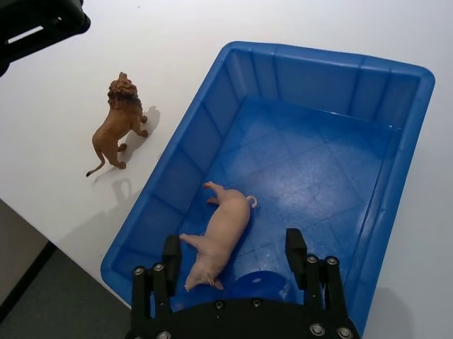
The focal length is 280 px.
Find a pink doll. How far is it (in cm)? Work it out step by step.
Location: (219, 236)
Opposite edges: (189, 290), (231, 189)
Apparent size = √((231 - 189)² + (290 - 189)²) = 109 px
Real size ≈ 9.7 cm
Distance = focal length · real size / apparent size = 280 · 9.7 / 109 = 24.9 cm
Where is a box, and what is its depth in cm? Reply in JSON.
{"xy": [318, 51], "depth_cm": 23.8}
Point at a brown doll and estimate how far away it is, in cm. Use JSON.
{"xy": [117, 127], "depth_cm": 30.8}
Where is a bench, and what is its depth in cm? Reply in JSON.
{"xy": [213, 20], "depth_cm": 40.2}
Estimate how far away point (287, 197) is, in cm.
26.8
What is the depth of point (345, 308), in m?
0.122
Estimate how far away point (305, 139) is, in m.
0.286
